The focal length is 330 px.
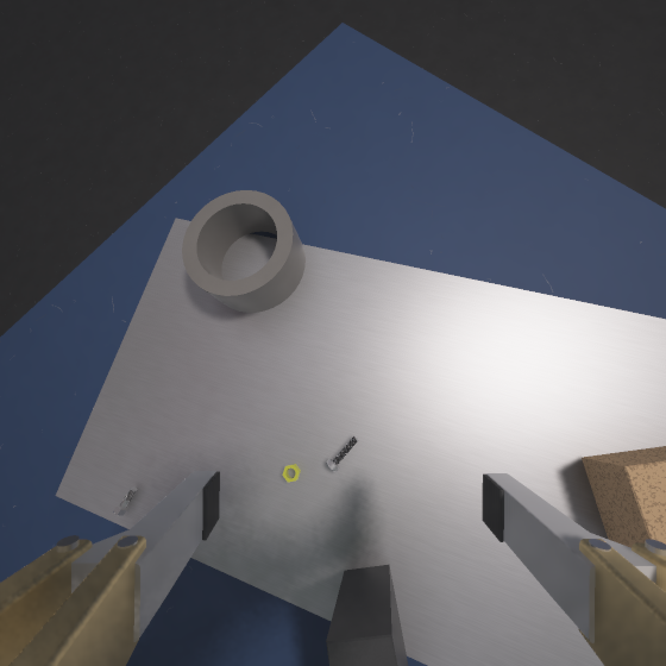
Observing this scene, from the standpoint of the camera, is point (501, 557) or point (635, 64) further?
point (635, 64)

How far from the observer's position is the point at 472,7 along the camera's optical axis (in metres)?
1.199

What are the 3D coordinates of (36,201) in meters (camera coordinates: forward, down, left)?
(1.292, -0.517, 1.167)

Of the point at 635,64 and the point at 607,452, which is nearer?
the point at 607,452

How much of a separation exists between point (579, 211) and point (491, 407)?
203 mm

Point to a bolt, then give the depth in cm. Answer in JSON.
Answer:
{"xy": [341, 454], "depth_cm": 27.5}

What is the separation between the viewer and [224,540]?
28.0cm

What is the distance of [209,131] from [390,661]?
150.8 centimetres

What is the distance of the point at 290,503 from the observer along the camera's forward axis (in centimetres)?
27.9

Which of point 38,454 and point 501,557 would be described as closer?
point 501,557

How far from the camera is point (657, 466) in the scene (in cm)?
20.6

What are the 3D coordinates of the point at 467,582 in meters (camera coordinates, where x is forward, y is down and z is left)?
(0.247, 0.187, -0.101)

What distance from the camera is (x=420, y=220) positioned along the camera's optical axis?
0.327m

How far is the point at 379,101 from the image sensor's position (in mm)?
369

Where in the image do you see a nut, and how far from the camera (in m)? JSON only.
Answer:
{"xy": [287, 475], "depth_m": 0.281}

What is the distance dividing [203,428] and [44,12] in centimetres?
243.0

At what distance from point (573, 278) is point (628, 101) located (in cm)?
121.3

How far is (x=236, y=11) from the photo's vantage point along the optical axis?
4.538ft

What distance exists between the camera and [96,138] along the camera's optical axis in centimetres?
132.6
